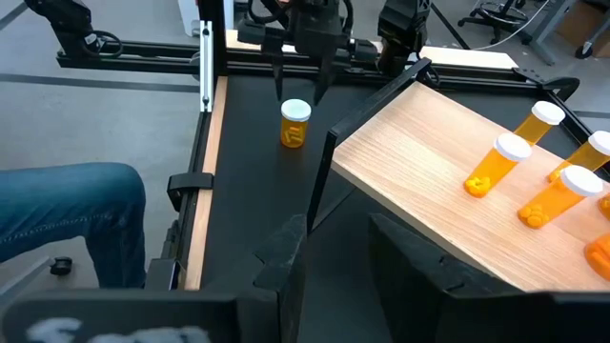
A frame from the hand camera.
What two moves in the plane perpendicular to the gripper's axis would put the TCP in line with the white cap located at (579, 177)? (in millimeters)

Shift 199 millimeters right and 30 millimeters down.

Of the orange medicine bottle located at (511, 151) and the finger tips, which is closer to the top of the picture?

The orange medicine bottle located at (511, 151) is closer to the top edge than the finger tips.

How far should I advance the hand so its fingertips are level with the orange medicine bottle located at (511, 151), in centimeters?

About 14.6 centimeters along the axis.

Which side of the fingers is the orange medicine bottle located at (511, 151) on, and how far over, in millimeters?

Close to 157 millimeters right.

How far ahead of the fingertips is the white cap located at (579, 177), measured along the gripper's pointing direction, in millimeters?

Looks like 124 millimeters.

